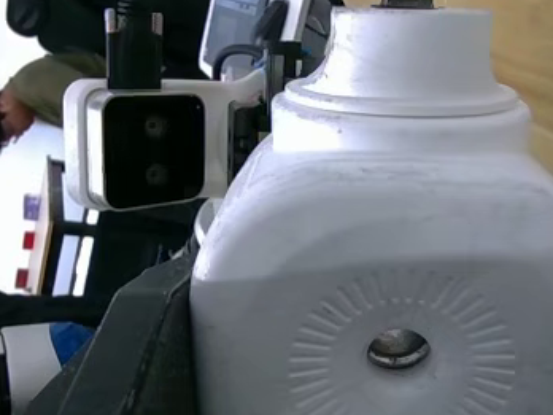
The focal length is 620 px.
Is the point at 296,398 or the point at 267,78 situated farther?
the point at 267,78

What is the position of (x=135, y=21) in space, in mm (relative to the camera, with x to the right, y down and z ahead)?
(-50, -66, 226)

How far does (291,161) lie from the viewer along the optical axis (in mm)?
82

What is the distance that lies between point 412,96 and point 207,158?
169 millimetres

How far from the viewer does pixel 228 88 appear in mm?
240

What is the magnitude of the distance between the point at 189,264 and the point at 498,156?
46 mm

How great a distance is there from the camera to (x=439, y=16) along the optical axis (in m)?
0.075

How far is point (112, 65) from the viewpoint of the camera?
229 mm

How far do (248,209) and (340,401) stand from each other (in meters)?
0.030

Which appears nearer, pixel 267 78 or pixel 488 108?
pixel 488 108

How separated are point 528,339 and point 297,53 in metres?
0.166

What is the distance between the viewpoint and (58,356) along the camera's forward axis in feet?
1.342

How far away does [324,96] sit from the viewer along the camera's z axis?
82 mm

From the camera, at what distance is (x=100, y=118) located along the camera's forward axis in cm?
21.8

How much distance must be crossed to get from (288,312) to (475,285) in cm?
2.4

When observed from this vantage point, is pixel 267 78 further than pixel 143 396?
Yes

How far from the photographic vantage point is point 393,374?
0.273 feet

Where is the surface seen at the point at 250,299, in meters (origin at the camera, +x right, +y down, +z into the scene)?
(-0.003, 0.012, 0.079)

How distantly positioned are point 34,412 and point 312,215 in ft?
0.119

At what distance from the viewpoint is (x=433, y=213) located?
73mm

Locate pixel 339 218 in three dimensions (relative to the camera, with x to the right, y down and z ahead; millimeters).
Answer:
(8, 1, 74)
